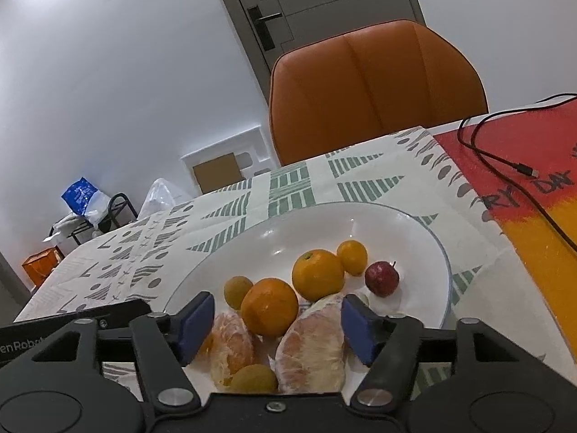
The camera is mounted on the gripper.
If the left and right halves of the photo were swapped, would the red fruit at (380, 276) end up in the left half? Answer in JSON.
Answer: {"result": "yes"}
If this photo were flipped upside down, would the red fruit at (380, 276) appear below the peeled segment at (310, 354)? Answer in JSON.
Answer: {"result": "yes"}
